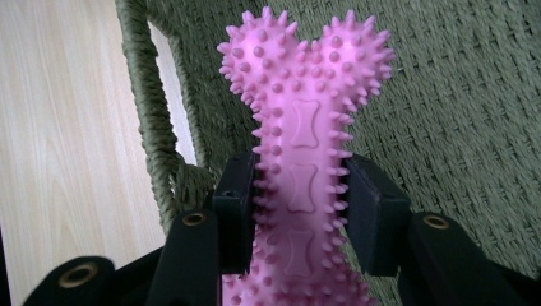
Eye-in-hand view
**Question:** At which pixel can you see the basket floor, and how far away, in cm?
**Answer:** (459, 115), 19.1 centimetres

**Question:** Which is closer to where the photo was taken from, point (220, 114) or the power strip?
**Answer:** no power strip in view

